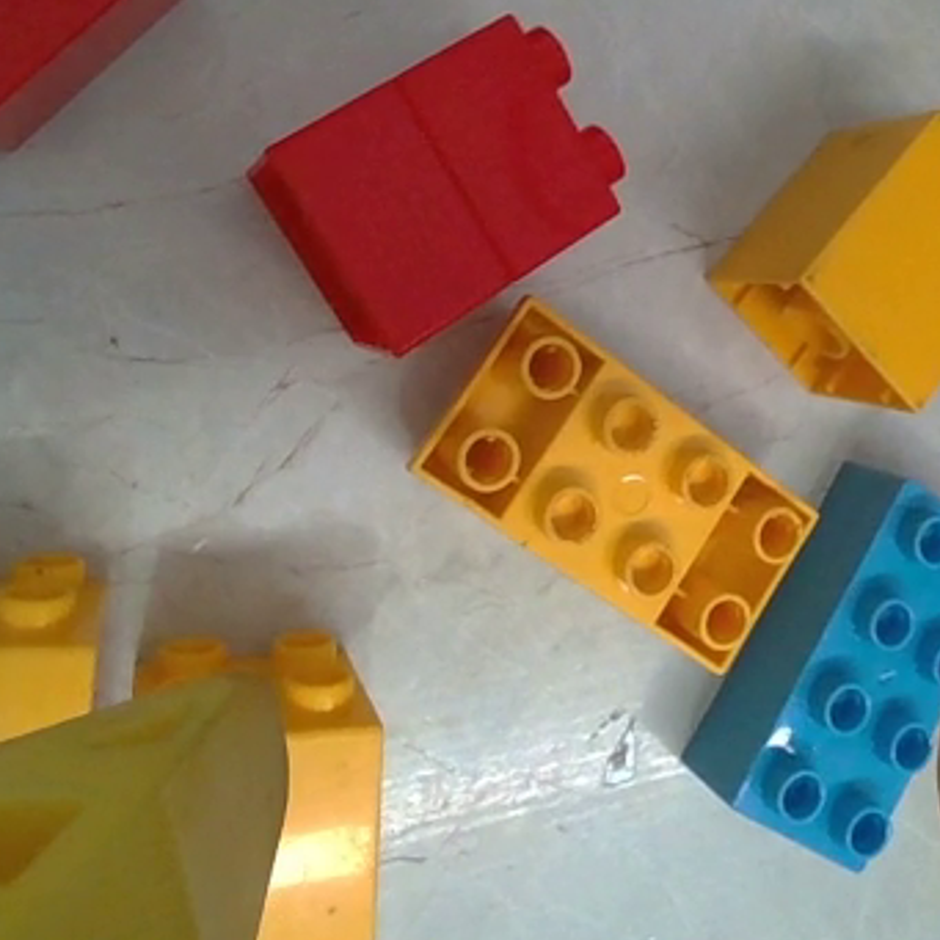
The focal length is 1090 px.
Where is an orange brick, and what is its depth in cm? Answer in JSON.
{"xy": [613, 481], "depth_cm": 16.7}
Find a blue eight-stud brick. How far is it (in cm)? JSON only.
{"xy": [858, 668], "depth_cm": 18.6}
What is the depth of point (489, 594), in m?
0.18
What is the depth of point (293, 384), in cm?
16.7
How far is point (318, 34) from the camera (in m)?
0.17
